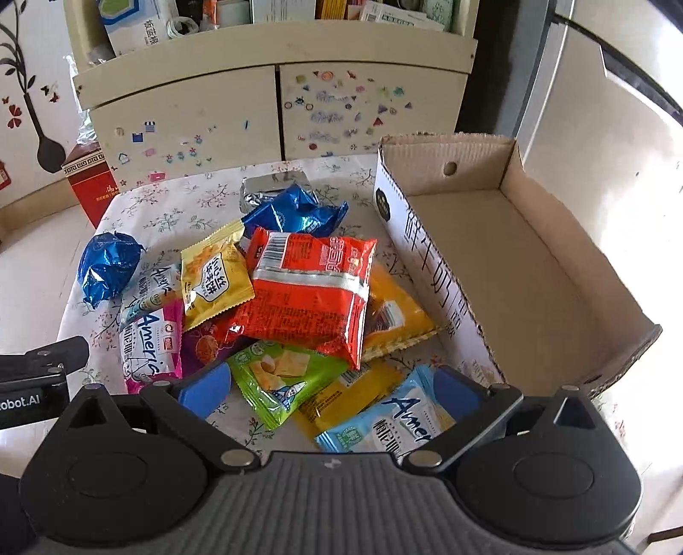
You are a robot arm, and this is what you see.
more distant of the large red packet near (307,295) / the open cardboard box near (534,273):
the open cardboard box
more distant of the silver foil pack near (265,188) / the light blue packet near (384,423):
the silver foil pack
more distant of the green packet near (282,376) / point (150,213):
point (150,213)
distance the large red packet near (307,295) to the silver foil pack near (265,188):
19 cm
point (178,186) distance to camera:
40 cm
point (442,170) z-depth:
33 cm
